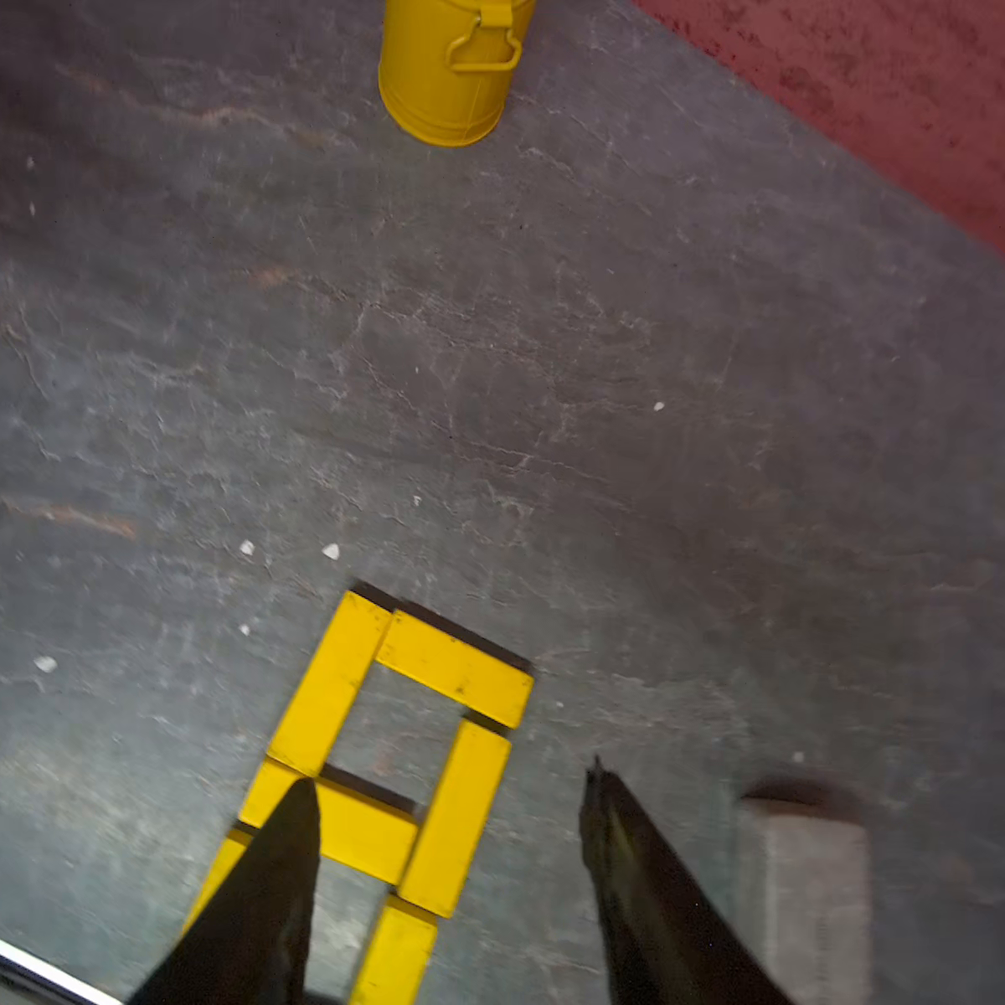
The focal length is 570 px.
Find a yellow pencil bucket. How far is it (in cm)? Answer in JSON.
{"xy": [454, 43], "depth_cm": 32.7}
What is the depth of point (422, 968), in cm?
30.0
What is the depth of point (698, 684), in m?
0.37
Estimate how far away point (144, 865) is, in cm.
29.5
